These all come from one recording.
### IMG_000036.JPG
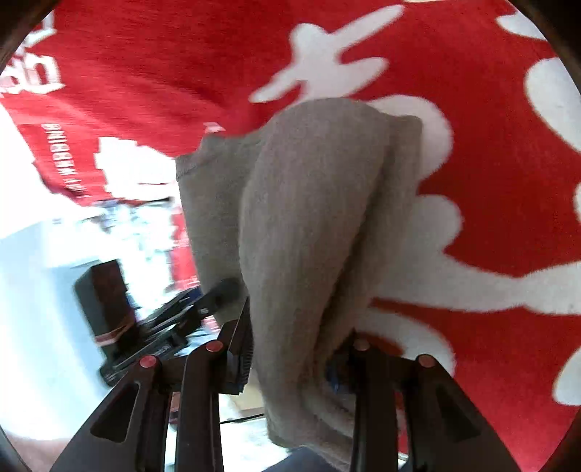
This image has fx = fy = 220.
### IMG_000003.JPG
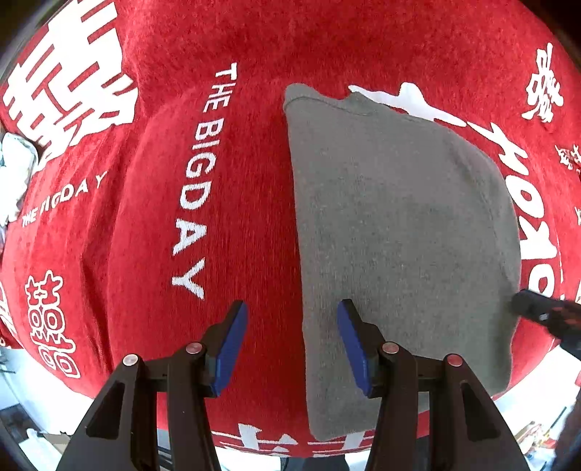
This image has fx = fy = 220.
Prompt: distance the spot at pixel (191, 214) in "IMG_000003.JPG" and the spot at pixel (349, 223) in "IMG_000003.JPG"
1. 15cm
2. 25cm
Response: 1

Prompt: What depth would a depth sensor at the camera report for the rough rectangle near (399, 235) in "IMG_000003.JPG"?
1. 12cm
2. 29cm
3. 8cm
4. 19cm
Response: 1

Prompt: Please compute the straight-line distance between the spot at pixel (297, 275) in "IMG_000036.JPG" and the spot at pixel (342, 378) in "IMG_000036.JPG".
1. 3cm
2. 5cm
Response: 2

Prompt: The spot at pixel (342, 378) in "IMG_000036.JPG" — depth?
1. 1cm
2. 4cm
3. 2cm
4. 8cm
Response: 4

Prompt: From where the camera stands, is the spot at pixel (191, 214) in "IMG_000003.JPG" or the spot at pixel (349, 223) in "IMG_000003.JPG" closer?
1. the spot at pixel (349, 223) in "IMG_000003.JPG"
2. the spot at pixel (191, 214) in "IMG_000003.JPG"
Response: 1

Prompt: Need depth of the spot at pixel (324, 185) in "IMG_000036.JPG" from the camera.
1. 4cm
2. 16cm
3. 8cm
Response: 3

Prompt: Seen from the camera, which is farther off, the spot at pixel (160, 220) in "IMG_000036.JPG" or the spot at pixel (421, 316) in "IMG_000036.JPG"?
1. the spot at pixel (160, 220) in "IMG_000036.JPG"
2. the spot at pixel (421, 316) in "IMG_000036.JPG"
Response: 1

